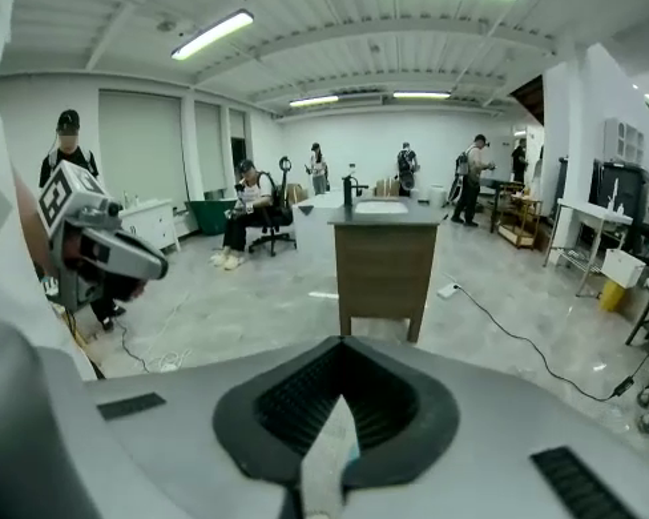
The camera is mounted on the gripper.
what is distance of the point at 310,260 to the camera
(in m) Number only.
2.21
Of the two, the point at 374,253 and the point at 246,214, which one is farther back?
point at 246,214
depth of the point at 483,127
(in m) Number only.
3.18
